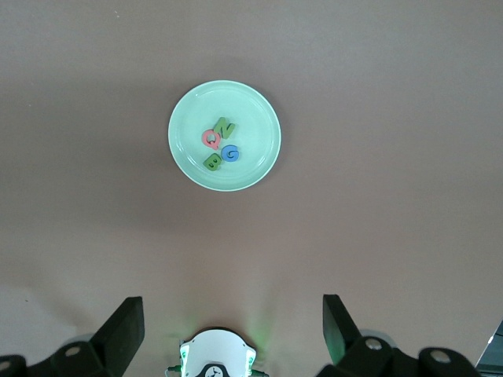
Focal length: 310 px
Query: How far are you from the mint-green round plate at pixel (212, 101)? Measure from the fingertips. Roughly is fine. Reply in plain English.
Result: The separation between the fingertips and the mint-green round plate at pixel (212, 101) measures 43 cm.
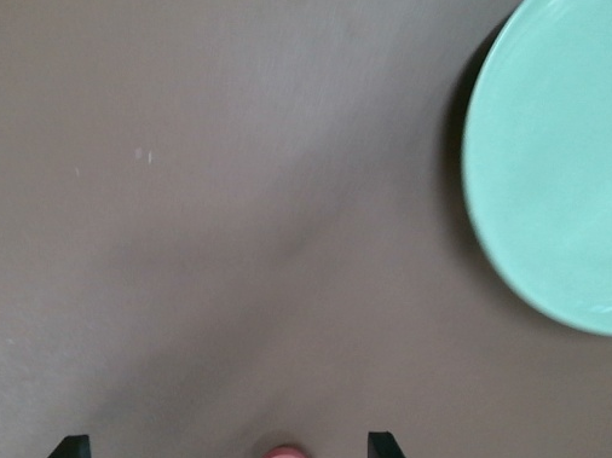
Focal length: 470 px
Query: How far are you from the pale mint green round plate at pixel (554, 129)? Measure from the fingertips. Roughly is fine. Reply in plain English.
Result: The separation between the fingertips and the pale mint green round plate at pixel (554, 129) measures 23 cm.
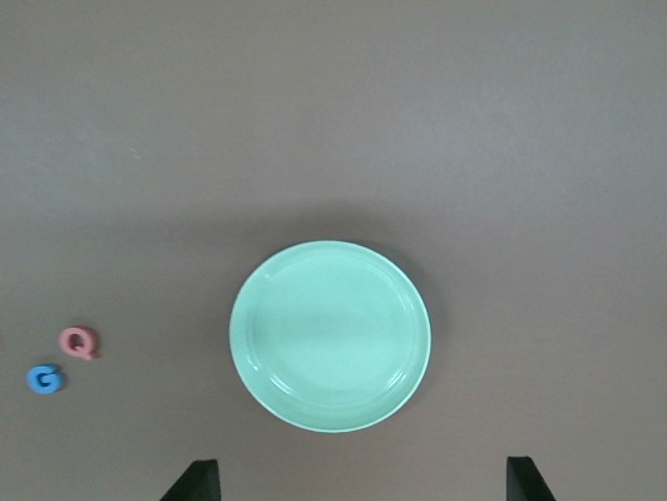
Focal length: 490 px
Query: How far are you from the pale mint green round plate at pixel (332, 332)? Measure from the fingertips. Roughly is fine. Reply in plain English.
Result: The separation between the fingertips and the pale mint green round plate at pixel (332, 332) measures 34 cm.
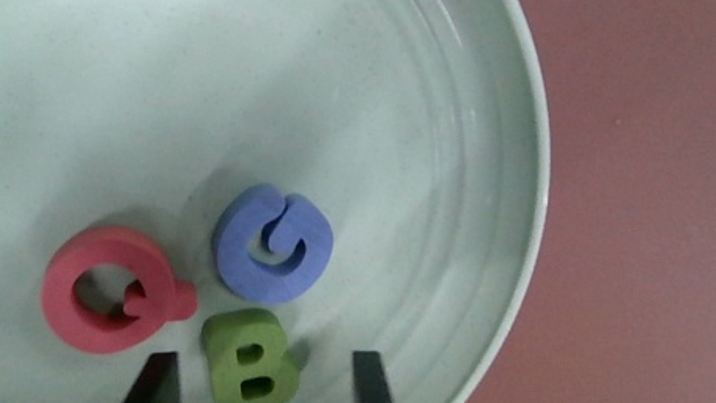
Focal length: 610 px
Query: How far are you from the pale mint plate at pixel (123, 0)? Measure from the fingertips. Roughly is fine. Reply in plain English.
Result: The separation between the fingertips and the pale mint plate at pixel (123, 0) measures 10 cm.
